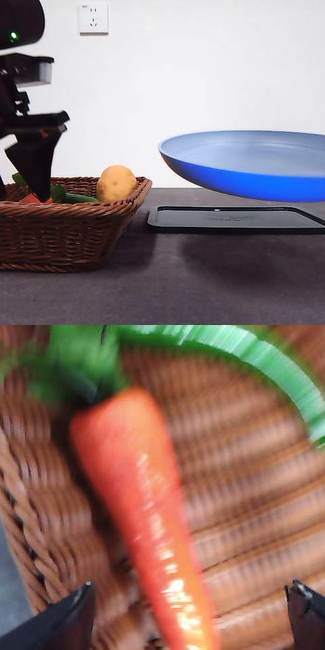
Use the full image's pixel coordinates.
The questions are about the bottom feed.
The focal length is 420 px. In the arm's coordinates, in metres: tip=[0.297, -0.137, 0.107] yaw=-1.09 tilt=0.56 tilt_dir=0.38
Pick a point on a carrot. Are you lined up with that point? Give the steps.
Carrot: pixel (150, 540)
Going straight down, the gripper lands at: (187, 606)
Offset right in the picture ≈ -0.016 m
Offset up in the picture ≈ 0.028 m
Picture right, in the arm's axes = (cos(yaw), sin(yaw)) = (cos(-1.09), sin(-1.09)) = (0.462, -0.887)
Picture up, in the arm's axes = (-sin(yaw), cos(yaw)) = (0.887, 0.462)
Move = offset right × picture right + offset up × picture up = -0.016 × (0.462, -0.887) + 0.028 × (0.887, 0.462) = (0.017, 0.027) m
Goal = tip + move = (0.297, -0.137) + (0.017, 0.027) = (0.314, -0.110) m
Distance to move = √(0.017² + 0.027²) = 0.032 m
Lined up (within 0.02 m)? 0.032 ≥ 0.02, so no
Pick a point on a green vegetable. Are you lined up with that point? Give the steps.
Green vegetable: pixel (260, 355)
Going straight down, the gripper lands at: (187, 606)
Offset right in the picture ≈ 0.039 m
Offset up in the picture ≈ 0.127 m
Picture right, in the arm's axes = (cos(yaw), sin(yaw)) = (cos(-1.09), sin(-1.09)) = (0.462, -0.887)
Picture up, in the arm's axes = (-sin(yaw), cos(yaw)) = (0.887, 0.462)
Move = offset right × picture right + offset up × picture up = 0.039 × (0.462, -0.887) + 0.127 × (0.887, 0.462) = (0.131, 0.024) m
Goal = tip + move = (0.297, -0.137) + (0.131, 0.024) = (0.428, -0.113) m
Distance to move = √(0.131² + 0.024²) = 0.133 m
Lined up (within 0.02 m)? 0.133 ≥ 0.02, so no
